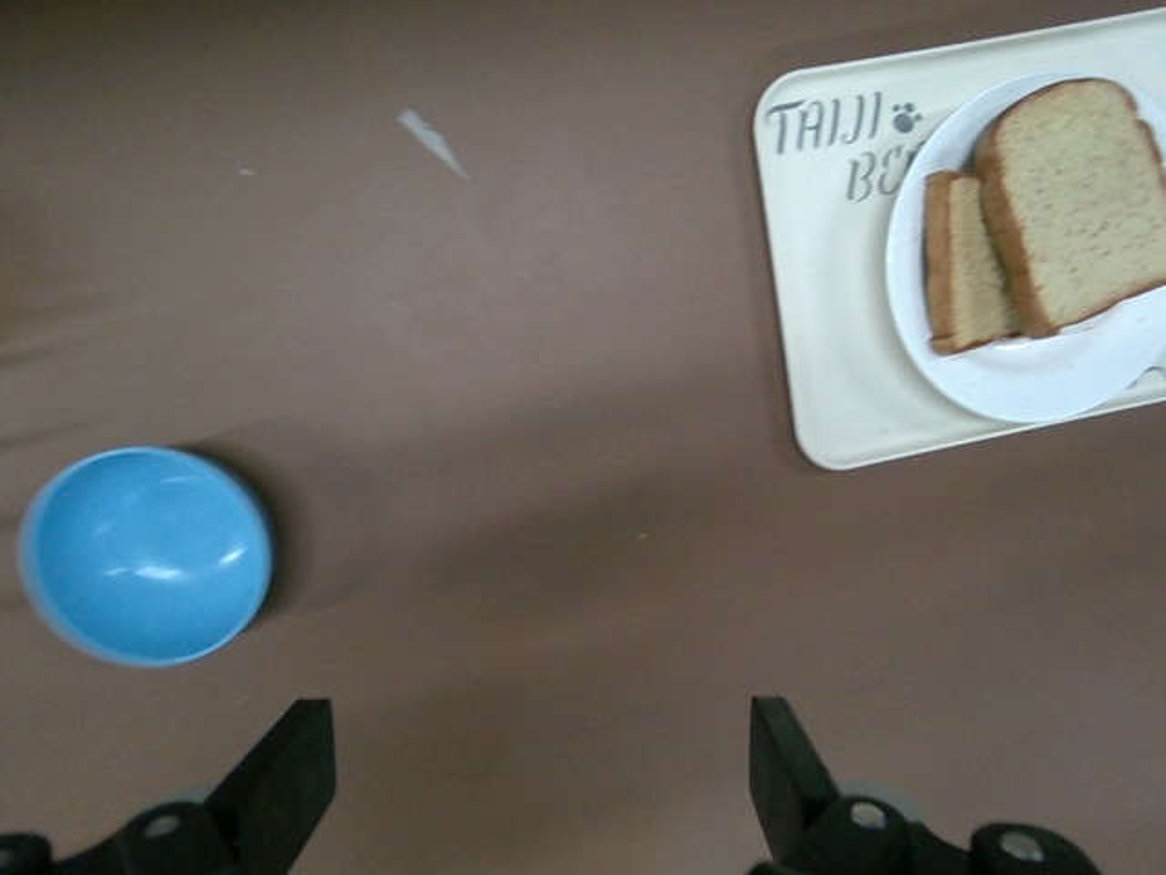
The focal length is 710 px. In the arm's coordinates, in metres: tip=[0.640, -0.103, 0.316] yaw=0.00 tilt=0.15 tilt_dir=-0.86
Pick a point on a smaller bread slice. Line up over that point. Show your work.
Smaller bread slice: pixel (970, 308)
Spot straight below the gripper: (528, 446)
Offset right in the picture: about 0.290 m
Offset up in the picture: about 0.085 m
Picture right, in the arm's axes = (cos(yaw), sin(yaw)) = (cos(0.00), sin(0.00)) = (1.000, 0.000)
Picture up, in the arm's axes = (-sin(yaw), cos(yaw)) = (0.000, 1.000)
Move = offset right * picture right + offset up * picture up = 0.290 * (1.000, 0.000) + 0.085 * (0.000, 1.000) = (0.290, 0.085) m
Goal = tip + move = (0.640, -0.103) + (0.290, 0.085) = (0.930, -0.018) m
Length of the move = sqrt(0.290^2 + 0.085^2) = 0.302 m
Lined up before the move (within 0.02 m)? 0.302 >= 0.02, so no
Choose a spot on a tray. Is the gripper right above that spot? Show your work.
Tray: pixel (840, 128)
Spot straight below the gripper: (528, 446)
Offset right in the picture: about 0.214 m
Offset up in the picture: about 0.204 m
Picture right, in the arm's axes = (cos(yaw), sin(yaw)) = (cos(0.00), sin(0.00)) = (1.000, 0.000)
Picture up, in the arm's axes = (-sin(yaw), cos(yaw)) = (0.000, 1.000)
Move = offset right * picture right + offset up * picture up = 0.214 * (1.000, 0.000) + 0.204 * (0.000, 1.000) = (0.214, 0.204) m
Goal = tip + move = (0.640, -0.103) + (0.214, 0.204) = (0.854, 0.101) m
Length of the move = sqrt(0.214^2 + 0.204^2) = 0.296 m
Lined up (within 0.02 m)? 0.296 >= 0.02, so no
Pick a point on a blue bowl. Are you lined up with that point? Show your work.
Blue bowl: pixel (143, 538)
Spot straight below the gripper: (528, 446)
Offset right in the picture: about -0.249 m
Offset up in the picture: about -0.046 m
Picture right, in the arm's axes = (cos(yaw), sin(yaw)) = (cos(0.00), sin(0.00)) = (1.000, 0.000)
Picture up, in the arm's axes = (-sin(yaw), cos(yaw)) = (0.000, 1.000)
Move = offset right * picture right + offset up * picture up = -0.249 * (1.000, 0.000) + (-0.046) * (0.000, 1.000) = (-0.249, -0.046) m
Goal = tip + move = (0.640, -0.103) + (-0.249, -0.046) = (0.391, -0.149) m
Length of the move = sqrt((-0.249)^2 + (-0.046)^2) = 0.253 m
Lined up (within 0.02 m)? 0.253 >= 0.02, so no
